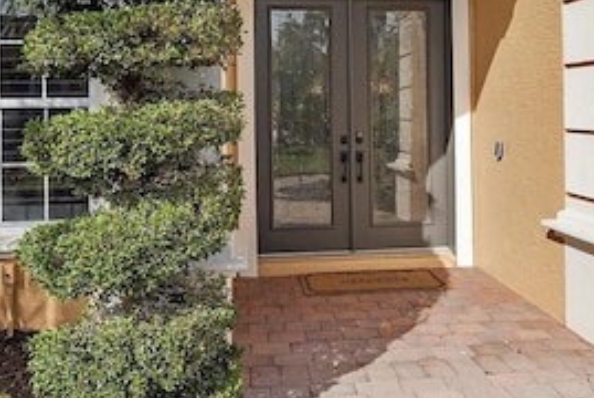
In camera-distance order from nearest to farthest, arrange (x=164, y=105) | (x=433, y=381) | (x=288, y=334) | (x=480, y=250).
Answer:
(x=164, y=105) < (x=433, y=381) < (x=288, y=334) < (x=480, y=250)

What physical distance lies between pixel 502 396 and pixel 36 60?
3205mm

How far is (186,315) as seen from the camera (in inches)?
130

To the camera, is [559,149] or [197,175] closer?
[197,175]

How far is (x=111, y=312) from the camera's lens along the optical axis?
344 centimetres

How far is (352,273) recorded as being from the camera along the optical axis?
6.70 m

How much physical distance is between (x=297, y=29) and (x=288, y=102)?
76 centimetres

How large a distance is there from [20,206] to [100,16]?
2562 millimetres

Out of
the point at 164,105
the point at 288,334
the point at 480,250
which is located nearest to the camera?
the point at 164,105

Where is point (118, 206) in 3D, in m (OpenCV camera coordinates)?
(-0.90, 0.02, 3.36)

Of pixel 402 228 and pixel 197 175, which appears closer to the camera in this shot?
pixel 197 175

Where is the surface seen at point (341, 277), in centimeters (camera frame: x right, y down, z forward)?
(43, 72, 654)

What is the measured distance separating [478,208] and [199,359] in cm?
418

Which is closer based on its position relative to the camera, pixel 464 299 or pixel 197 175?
pixel 197 175

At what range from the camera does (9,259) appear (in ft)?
16.3

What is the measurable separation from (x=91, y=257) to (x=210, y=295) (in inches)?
28.3

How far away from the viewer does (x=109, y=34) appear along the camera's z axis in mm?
3086

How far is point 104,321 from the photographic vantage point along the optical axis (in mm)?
3316

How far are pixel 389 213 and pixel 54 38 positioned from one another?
15.0ft

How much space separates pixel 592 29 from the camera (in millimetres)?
4284

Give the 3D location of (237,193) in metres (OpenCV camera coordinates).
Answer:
(-0.32, -0.04, 3.55)

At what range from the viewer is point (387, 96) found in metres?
6.87

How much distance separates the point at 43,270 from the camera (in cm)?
319
